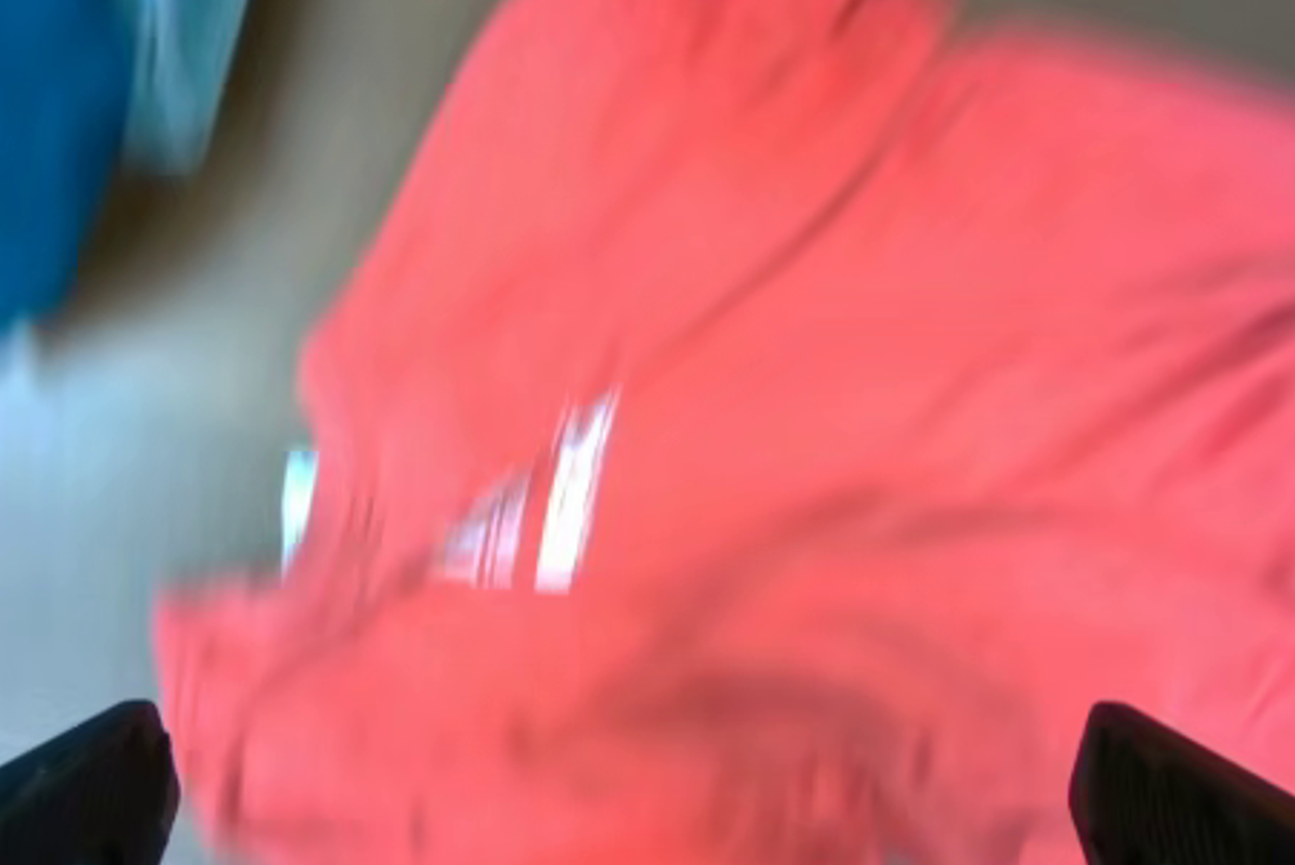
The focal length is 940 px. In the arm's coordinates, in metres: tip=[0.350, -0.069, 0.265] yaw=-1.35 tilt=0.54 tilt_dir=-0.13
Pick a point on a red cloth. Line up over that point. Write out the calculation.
Red cloth: pixel (1035, 340)
Where the gripper would land: (485, 534)
Error right in the picture ≈ 0.245 m
Error up in the picture ≈ 0.085 m
Picture right, in the arm's axes = (cos(yaw), sin(yaw)) = (cos(-1.35), sin(-1.35)) = (0.219, -0.976)
Picture up, in the arm's axes = (-sin(yaw), cos(yaw)) = (0.976, 0.219)
Move = error right × picture right + error up × picture up = 0.245 × (0.219, -0.976) + 0.085 × (0.976, 0.219) = (0.137, -0.221) m
Target = tip + move = (0.350, -0.069) + (0.137, -0.221) = (0.487, -0.290) m
Length of the move = √(0.137² + (-0.221)²) = 0.260 m
Lined up already (within 0.02 m)? 0.260 ≥ 0.02, so no
